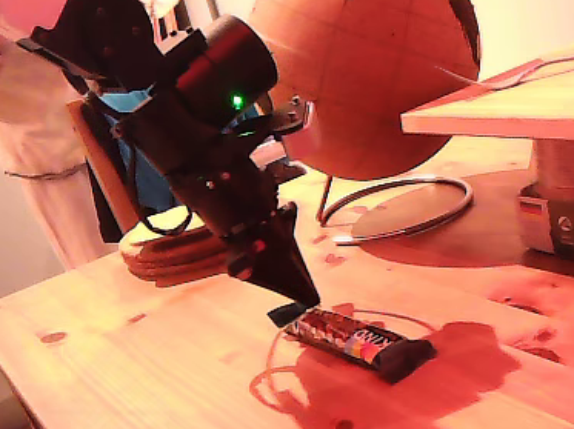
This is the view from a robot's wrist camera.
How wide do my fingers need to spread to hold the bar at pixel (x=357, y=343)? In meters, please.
~0.034 m
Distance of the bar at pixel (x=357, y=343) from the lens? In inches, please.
~20.8 in
